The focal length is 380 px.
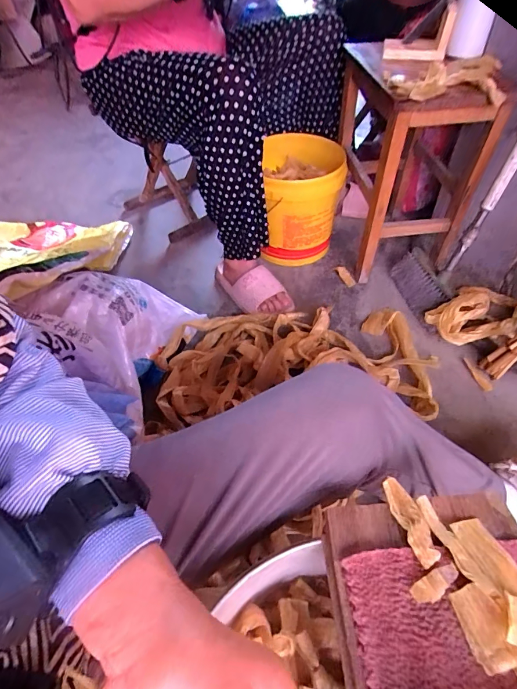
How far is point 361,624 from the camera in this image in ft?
0.876

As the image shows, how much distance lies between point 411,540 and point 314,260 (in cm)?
82.5

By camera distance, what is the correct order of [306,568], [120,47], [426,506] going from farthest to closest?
[120,47] > [306,568] > [426,506]

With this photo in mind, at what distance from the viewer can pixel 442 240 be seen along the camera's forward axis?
0.924 meters

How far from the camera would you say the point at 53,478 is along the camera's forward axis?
219 mm

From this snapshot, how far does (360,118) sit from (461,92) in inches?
38.12

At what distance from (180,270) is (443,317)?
65.9cm

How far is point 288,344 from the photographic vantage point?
2.535 ft

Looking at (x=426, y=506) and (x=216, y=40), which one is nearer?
(x=426, y=506)

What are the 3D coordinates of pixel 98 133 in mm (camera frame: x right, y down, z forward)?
(-620, -820, 1505)

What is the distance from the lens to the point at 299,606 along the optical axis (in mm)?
360

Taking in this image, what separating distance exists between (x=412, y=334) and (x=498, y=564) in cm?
61.2

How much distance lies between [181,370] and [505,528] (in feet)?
2.032

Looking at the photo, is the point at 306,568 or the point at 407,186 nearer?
the point at 306,568

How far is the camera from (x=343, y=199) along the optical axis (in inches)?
44.79

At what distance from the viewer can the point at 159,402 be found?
71.0 cm

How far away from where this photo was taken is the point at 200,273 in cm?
100.9

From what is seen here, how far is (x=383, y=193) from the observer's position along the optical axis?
809mm

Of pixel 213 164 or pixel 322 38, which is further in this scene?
pixel 322 38

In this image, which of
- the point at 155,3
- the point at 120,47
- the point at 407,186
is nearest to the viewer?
the point at 155,3

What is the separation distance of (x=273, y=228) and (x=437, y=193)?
0.473 meters

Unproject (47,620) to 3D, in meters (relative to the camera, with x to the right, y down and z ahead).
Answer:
(-0.135, 0.177, 0.245)

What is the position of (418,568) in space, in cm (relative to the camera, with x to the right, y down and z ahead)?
(12.3, 17.2, 28.9)
